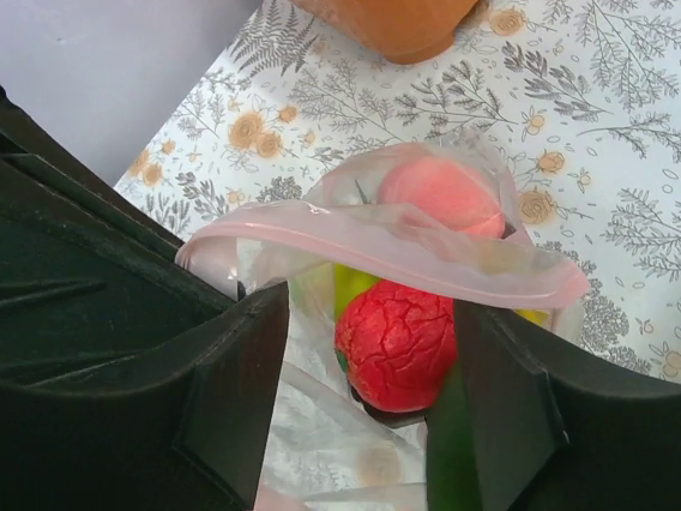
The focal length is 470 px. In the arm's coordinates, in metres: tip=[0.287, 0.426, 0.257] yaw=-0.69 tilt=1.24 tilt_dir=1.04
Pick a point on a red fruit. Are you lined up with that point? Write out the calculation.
Red fruit: pixel (393, 334)
Going straight down, the gripper lands at: (370, 288)
Offset right in the picture ≈ -0.018 m (measured parallel to the ground, though from here the point appears right of the landing spot)
Offset up in the picture ≈ -0.007 m
Picture right, in the arm's axes = (cos(yaw), sin(yaw)) = (cos(-0.69), sin(-0.69)) = (0.771, -0.637)
Picture up, in the arm's axes = (-sin(yaw), cos(yaw)) = (0.637, 0.771)
Move = offset right × picture right + offset up × picture up = -0.018 × (0.771, -0.637) + (-0.007) × (0.637, 0.771) = (-0.018, 0.006) m
New position = tip + move = (0.287, 0.426) + (-0.018, 0.006) = (0.269, 0.432) m
Length of the move = √((-0.018)² + 0.006²) = 0.019 m
Lined up (within 0.02 m)? 0.019 < 0.02, so yes
